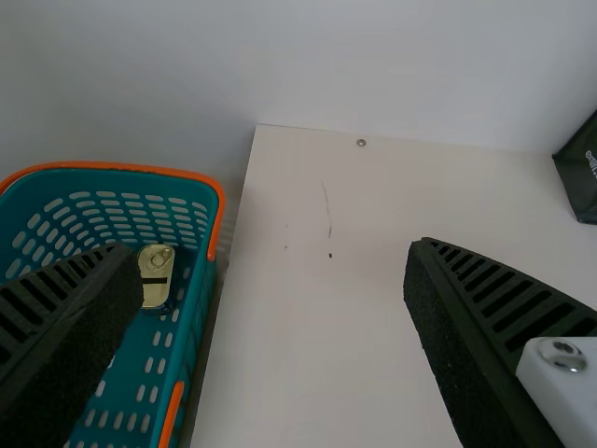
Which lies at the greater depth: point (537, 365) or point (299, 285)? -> point (299, 285)
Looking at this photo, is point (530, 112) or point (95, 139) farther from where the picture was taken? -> point (95, 139)
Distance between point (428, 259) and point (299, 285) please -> 0.355 m
